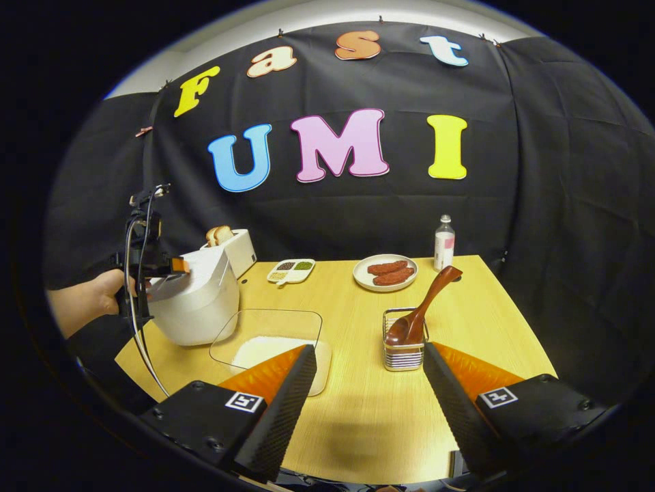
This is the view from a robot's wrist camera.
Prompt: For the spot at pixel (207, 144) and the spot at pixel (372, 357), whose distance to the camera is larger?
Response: The spot at pixel (207, 144).

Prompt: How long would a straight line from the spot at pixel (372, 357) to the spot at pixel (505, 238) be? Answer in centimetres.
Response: 89.6 centimetres.

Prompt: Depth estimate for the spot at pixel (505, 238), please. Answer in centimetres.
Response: 77.3 centimetres.

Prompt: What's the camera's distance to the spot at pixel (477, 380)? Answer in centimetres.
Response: 6.7 centimetres.

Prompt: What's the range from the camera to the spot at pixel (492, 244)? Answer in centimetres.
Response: 79.8 centimetres.

